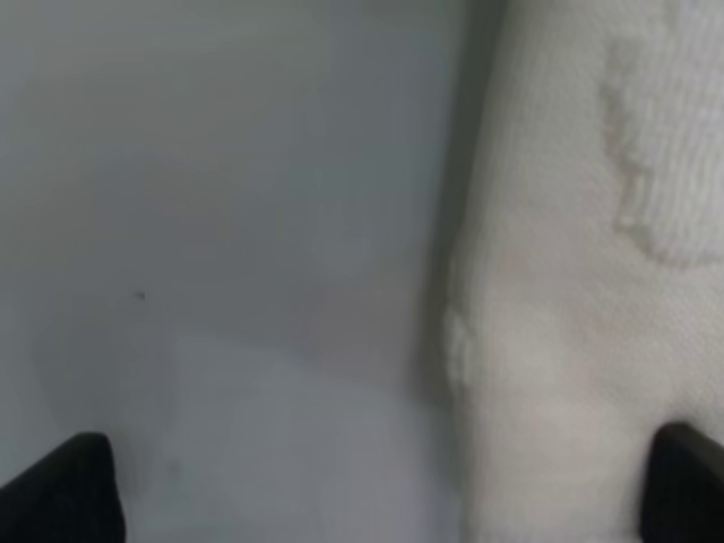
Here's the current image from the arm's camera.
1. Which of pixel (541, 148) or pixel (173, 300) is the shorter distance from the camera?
pixel (541, 148)
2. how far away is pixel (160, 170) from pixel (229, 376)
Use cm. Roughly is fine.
4 cm
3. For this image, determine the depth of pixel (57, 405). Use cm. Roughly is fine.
13 cm
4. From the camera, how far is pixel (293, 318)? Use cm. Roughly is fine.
12 cm
